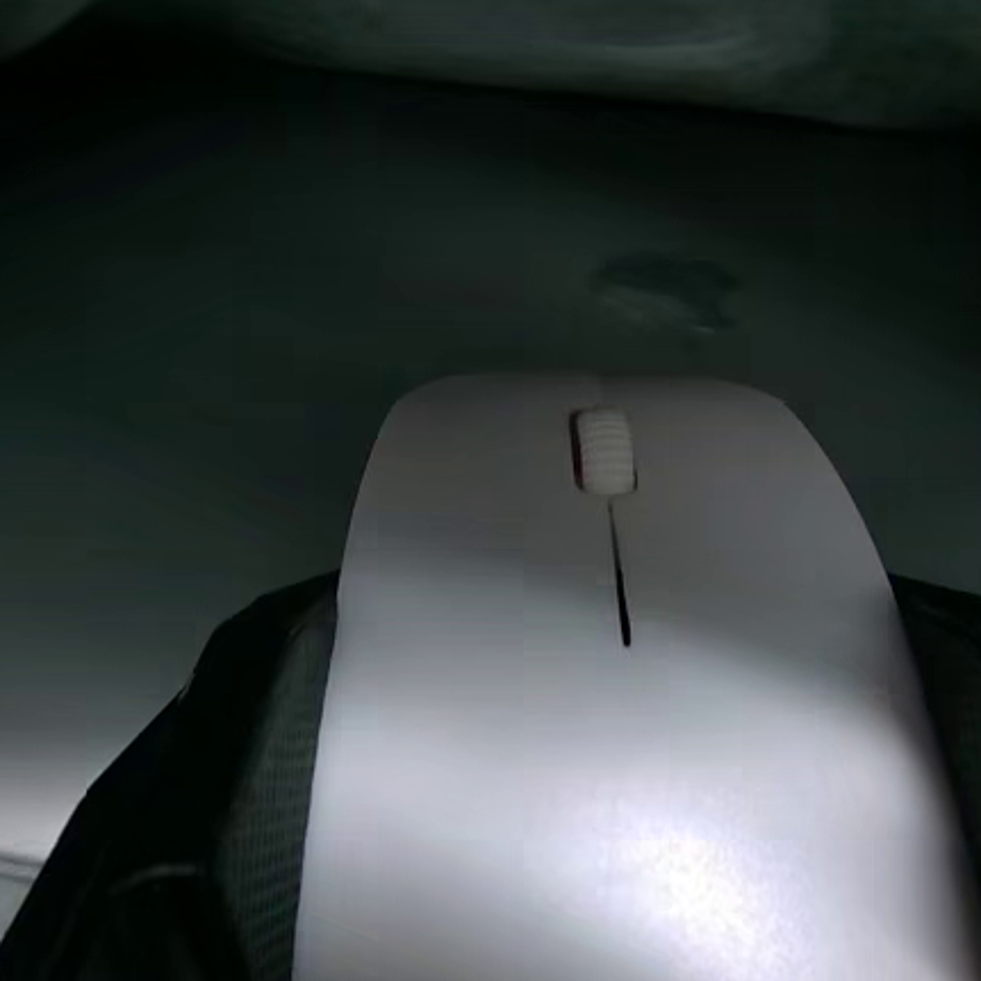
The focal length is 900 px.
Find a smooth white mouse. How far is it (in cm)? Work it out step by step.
Position in the image: (631, 806)
Edges: (324, 718), (925, 718)
Apparent size = 925 - 324 = 601 px
Real size ~ 5.2 cm
Distance from the camera = focal length * real size / apparent size = 900 * 5.2 / 601 = 7.8 cm
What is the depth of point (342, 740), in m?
0.074
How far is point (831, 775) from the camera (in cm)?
7.3
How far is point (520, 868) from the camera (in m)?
0.068
